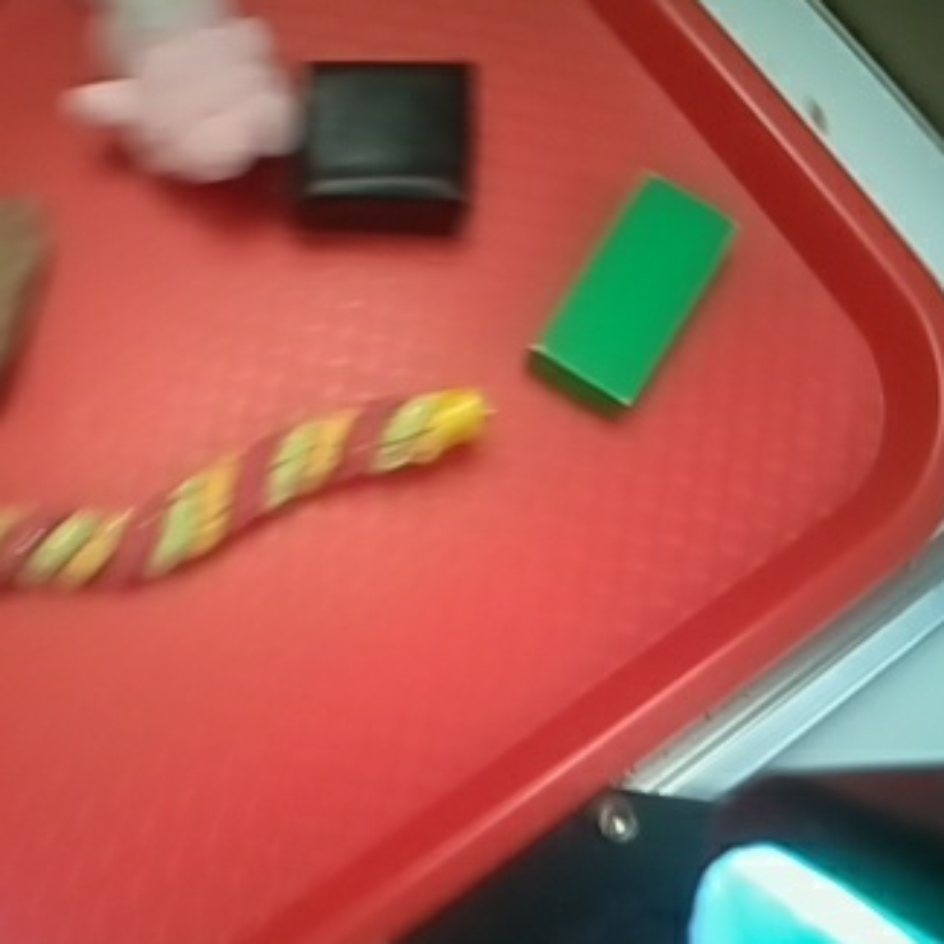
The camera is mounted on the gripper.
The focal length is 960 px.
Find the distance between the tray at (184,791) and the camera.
Roughly 25 centimeters.
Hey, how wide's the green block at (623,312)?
Roughly 3 centimeters.
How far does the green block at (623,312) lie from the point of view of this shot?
Roughly 26 centimeters.
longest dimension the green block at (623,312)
Roughly 7 centimeters.
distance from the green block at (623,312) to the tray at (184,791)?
Roughly 17 centimeters.
